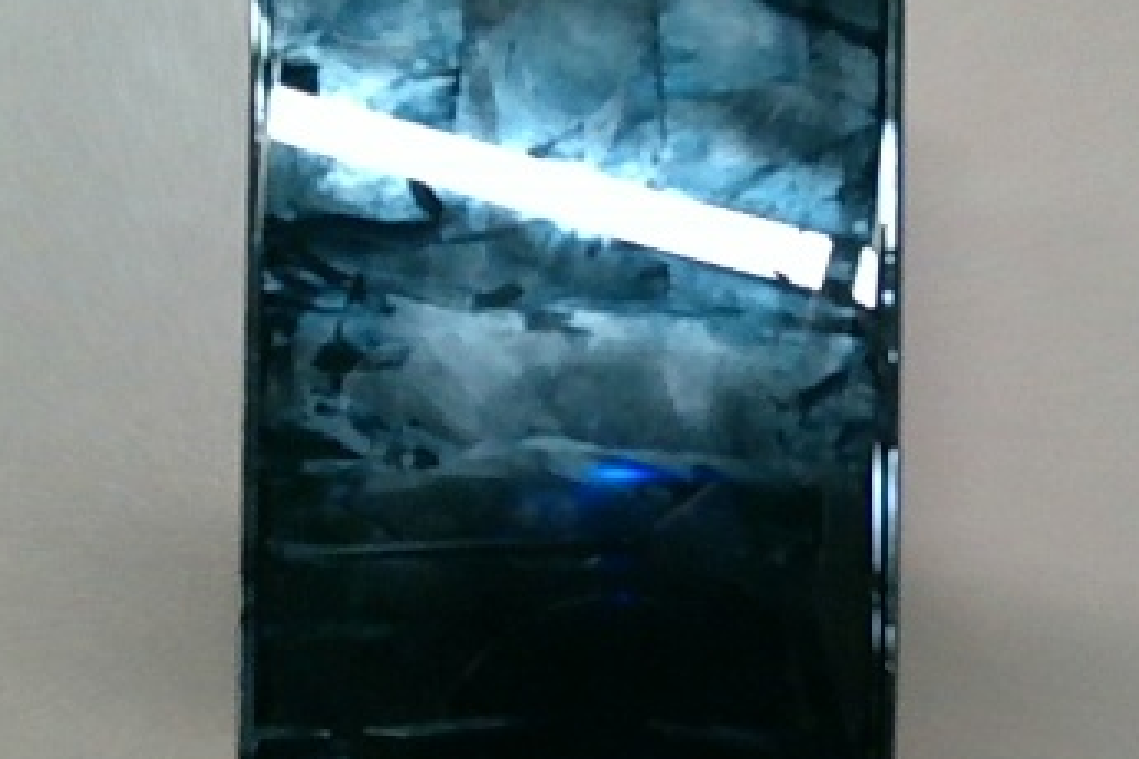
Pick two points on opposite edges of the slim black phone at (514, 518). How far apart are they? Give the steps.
Physical span: about 7.1 cm
Edge pixels: (244, 514), (895, 524)
Span in pixels = sqrt((895 - 244)^2 + (524 - 514)^2) = 651 px
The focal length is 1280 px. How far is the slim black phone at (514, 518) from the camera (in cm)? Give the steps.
Depth = focal length * physical span / span in pixels = 1280 * 7.1 / 651 = 14.0 cm
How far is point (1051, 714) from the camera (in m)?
0.225
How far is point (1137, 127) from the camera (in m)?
0.221
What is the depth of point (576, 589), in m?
0.139
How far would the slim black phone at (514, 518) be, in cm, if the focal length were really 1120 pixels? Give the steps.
Depth = focal length * physical span / span in pixels = 1120 * 7.1 / 651 = 12.2 cm
